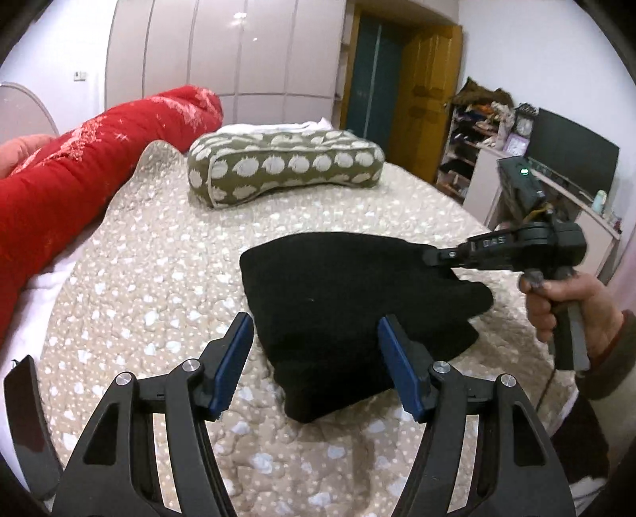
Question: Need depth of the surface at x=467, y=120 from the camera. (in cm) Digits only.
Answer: 164.4

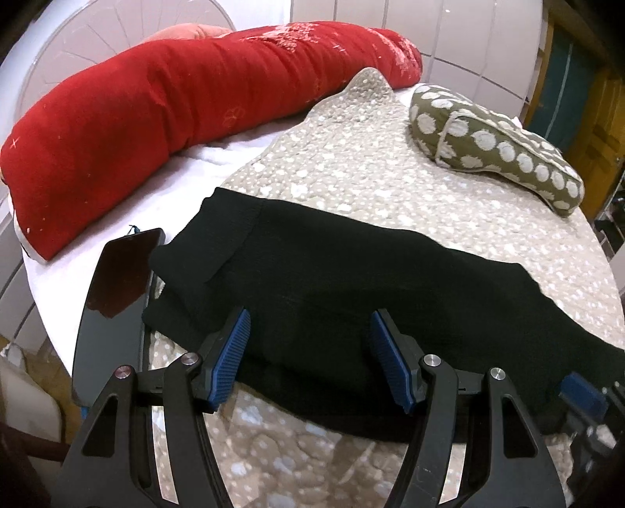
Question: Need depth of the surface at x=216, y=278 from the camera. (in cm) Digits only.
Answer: 14.6

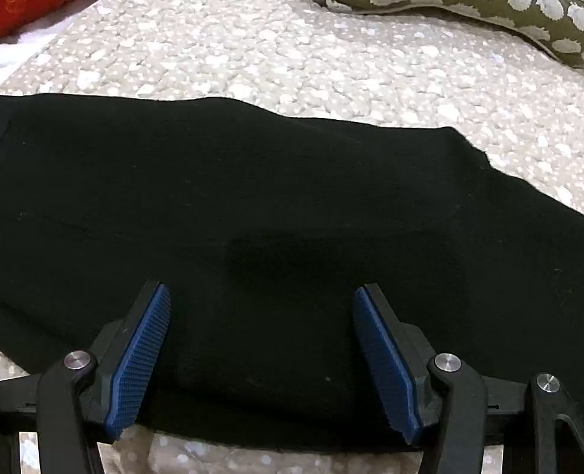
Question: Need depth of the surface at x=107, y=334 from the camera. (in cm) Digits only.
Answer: 8.7

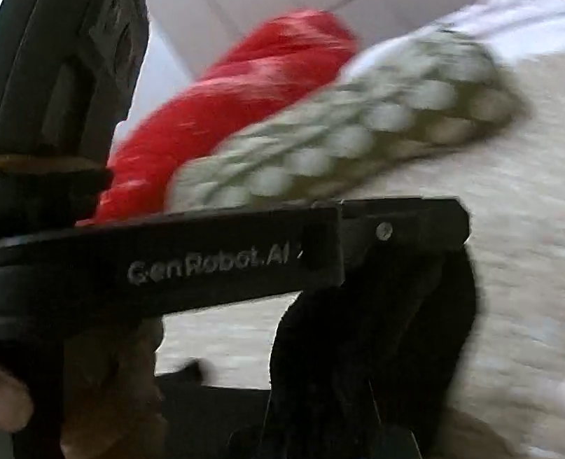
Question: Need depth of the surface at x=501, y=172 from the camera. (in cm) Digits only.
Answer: 35.2

